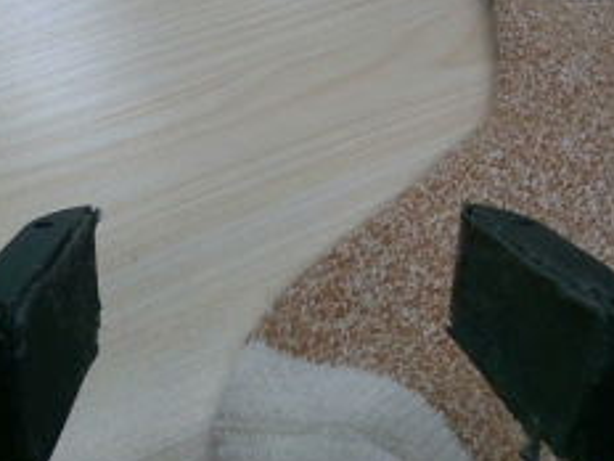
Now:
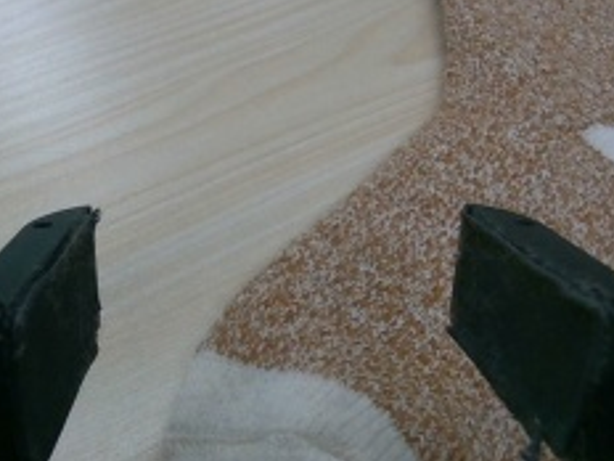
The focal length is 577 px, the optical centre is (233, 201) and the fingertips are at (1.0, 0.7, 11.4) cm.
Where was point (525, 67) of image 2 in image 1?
[580, 77]
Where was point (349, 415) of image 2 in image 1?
[404, 412]
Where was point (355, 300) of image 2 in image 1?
[406, 300]
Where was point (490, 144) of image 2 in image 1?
[545, 152]
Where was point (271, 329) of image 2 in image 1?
[321, 324]
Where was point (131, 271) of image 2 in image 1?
[179, 260]
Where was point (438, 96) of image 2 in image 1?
[490, 101]
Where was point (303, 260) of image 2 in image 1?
[353, 258]
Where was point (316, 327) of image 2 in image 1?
[366, 324]
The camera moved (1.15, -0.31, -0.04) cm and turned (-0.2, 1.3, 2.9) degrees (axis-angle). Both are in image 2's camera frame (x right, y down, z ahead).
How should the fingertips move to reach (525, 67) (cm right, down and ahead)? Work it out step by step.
Same point in image 1: (580, 77)
Lens distortion: small
With the camera's turn undone = (580, 77) rotated by (0.2, -1.3, -2.9) degrees = (556, 60)
Parallax in x = 556 - 525 = 31 px
Pixels from centre = 556 - 233 = 323 px
Depth = (focal length * move right - pixels from centre * move ahead) / parallax = (577 * 1.15 - 323 * (-0.04)) / 31 = (663.55 - (-12.92)) / 31 = 676.47 / 31 = 21.8 cm
Right of the camera = (x - centre x) * depth / focal length = (525 - 233) * 21.8 / 577 = 11.0 cm
Down from the camera = (y - centre y) * depth / focal length = (67 - 201) * 21.8 / 577 = -5.1 cm
From the fingertips = (right, down, depth) - fingertips = (11.0, -5.1, 21.8) - (1.0, 0.7, 11.4) = (10.0, -5.8, 10.4) cm
Between the fingers? no
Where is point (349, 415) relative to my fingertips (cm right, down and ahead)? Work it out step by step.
Same point in image 1: (404, 412)
Lens distortion: small
With the camera's turn undone = (404, 412) rotated by (0.2, -1.3, -2.9) degrees = (400, 400)
Parallax in x = 400 - 349 = 51 px
Pixels from centre = 400 - 233 = 167 px
Depth = (focal length * move right - pixels from centre * move ahead) / parallax = (577 * 1.15 - 167 * (-0.04)) / 51 = (663.55 - (-6.68)) / 51 = 670.23 / 51 = 13.1 cm
Right of the camera = (x - centre x) * depth / focal length = (349 - 233) * 13.1 / 577 = 2.6 cm
Down from the camera = (y - centre y) * depth / focal length = (415 - 201) * 13.1 / 577 = 4.9 cm
From the fingertips = (right, down, depth) - fingertips = (2.6, 4.9, 13.1) - (1.0, 0.7, 11.4) = (1.6, 4.2, 1.7) cm
Between the fingers? no
